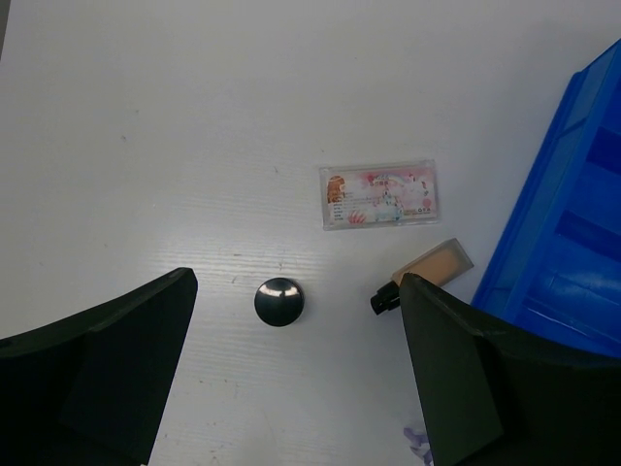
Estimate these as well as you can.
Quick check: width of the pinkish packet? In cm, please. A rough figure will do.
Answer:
6 centimeters
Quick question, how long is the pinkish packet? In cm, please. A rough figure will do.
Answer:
11 centimeters
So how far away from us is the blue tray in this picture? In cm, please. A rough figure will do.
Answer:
37 centimeters
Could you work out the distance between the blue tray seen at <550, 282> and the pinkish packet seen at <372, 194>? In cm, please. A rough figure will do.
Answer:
19 centimeters
